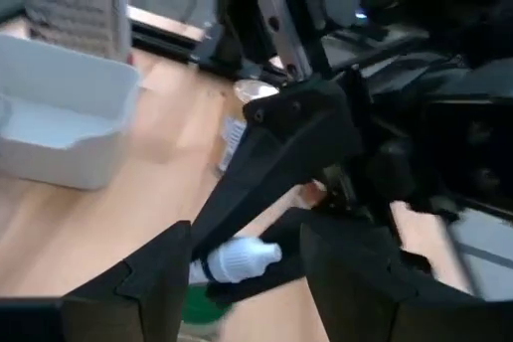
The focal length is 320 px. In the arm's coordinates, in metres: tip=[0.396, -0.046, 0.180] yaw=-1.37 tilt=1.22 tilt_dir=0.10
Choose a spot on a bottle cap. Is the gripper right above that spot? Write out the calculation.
Bottle cap: at (245, 257)
Going straight down, the gripper lands at: (235, 261)
Error right in the image: about 0.003 m
Error up in the image: about 0.000 m
Image right, in the arm's axes = (cos(yaw), sin(yaw)) = (cos(-1.37), sin(-1.37)) = (0.199, -0.980)
Image up, in the arm's axes = (-sin(yaw), cos(yaw)) = (0.980, 0.199)
Move = error right * image right + error up * image up = 0.003 * (0.199, -0.980) + 0.000 * (0.980, 0.199) = (0.001, -0.003) m
Goal = tip + move = (0.396, -0.046) + (0.001, -0.003) = (0.397, -0.049) m
Length of the move = sqrt(0.001^2 + (-0.003)^2) = 0.003 m
Lined up (within 0.02 m)? 0.003 < 0.02, so yes
